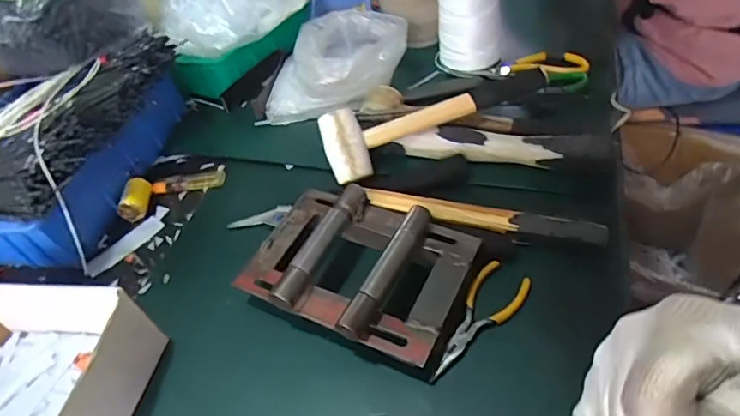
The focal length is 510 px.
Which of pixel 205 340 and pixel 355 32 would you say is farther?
pixel 355 32

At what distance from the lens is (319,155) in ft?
1.99

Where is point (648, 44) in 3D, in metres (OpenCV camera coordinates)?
(0.568, -0.333, 0.981)

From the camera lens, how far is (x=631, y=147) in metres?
1.05

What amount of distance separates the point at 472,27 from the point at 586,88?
6.52 inches

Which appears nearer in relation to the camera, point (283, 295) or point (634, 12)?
point (283, 295)

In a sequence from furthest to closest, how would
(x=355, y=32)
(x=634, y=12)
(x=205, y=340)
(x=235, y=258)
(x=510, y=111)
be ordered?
(x=634, y=12) → (x=355, y=32) → (x=510, y=111) → (x=235, y=258) → (x=205, y=340)

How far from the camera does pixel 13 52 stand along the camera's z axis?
0.60 metres

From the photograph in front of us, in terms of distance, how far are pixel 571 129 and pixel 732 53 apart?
661 mm

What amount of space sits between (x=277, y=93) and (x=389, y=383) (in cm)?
45.2

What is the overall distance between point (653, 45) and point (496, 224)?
0.76 metres

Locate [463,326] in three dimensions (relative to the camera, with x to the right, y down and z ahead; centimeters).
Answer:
(8.0, 10.1, 43.1)

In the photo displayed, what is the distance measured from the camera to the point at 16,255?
0.57 meters

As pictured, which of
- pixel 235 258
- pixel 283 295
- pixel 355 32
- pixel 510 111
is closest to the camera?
pixel 283 295

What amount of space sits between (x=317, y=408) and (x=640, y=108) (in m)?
0.94

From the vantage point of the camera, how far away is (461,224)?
0.48m

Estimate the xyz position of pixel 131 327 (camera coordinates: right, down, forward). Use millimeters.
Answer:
(-193, 97, 431)

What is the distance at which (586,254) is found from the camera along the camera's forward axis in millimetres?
446

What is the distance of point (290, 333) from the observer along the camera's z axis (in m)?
0.47

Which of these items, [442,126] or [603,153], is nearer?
[603,153]

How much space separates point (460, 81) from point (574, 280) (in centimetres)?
34.0

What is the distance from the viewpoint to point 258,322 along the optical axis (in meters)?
0.48

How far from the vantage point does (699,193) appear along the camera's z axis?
0.98 m
